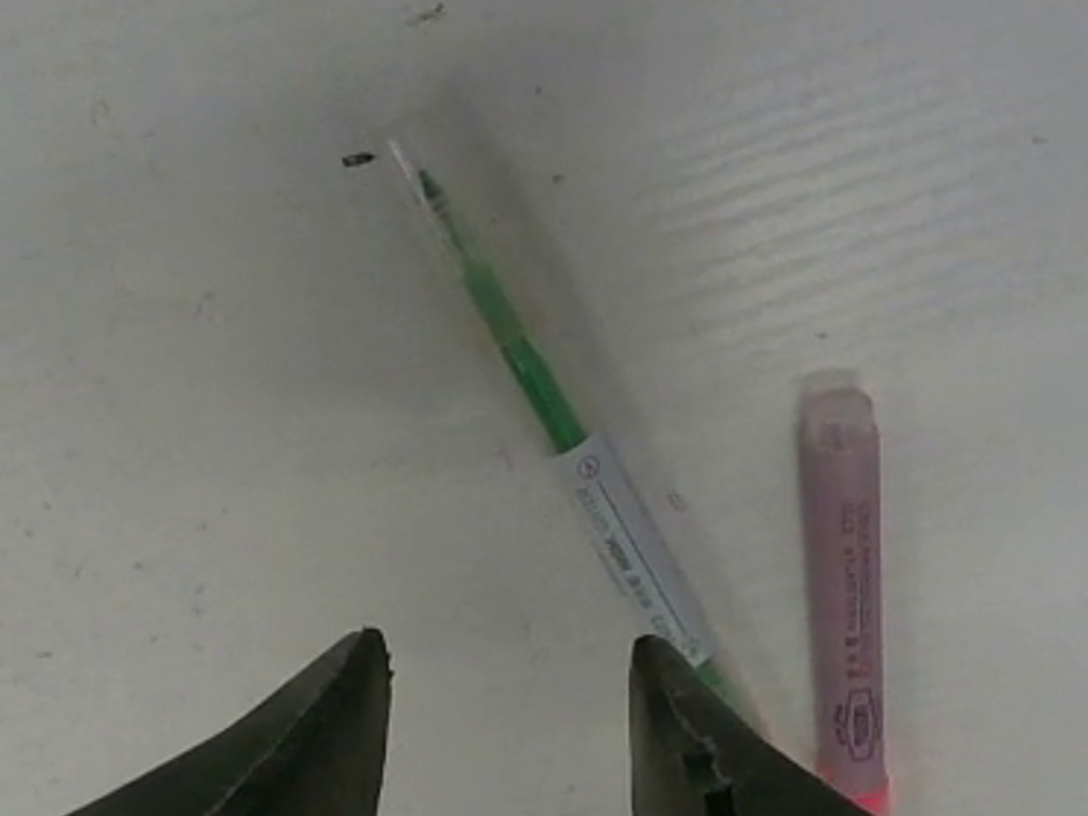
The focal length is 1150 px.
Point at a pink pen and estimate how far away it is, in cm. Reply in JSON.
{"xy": [835, 413], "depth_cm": 17.9}
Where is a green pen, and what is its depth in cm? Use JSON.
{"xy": [621, 530], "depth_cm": 19.5}
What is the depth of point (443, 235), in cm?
16.6
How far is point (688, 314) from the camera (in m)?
0.173
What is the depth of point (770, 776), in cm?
9.8
